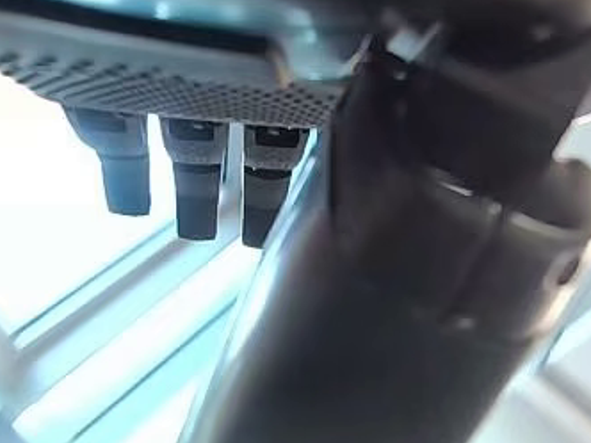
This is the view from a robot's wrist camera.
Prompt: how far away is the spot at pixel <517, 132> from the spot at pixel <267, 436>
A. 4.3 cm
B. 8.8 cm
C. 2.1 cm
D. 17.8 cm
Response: A

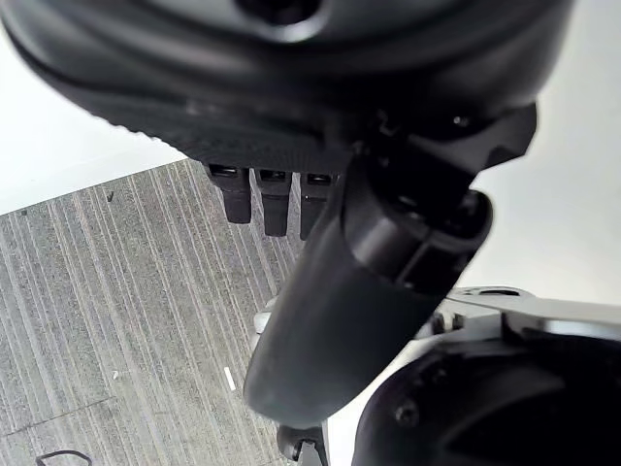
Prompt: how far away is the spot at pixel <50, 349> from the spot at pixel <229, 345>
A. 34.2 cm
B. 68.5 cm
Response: A

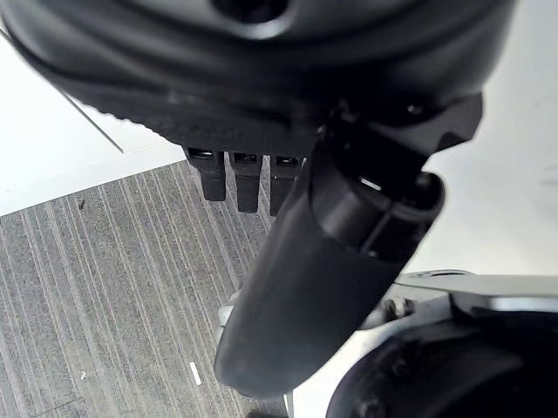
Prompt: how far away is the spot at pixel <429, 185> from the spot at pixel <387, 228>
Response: 1.5 cm

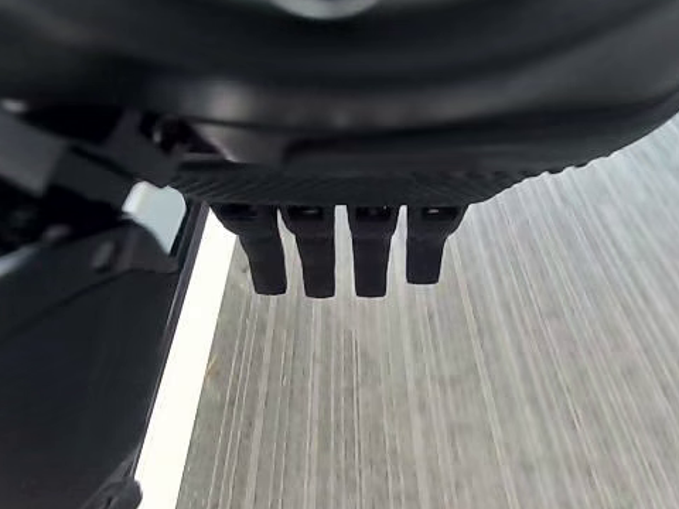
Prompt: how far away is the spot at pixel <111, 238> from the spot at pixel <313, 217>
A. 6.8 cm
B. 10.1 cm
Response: A

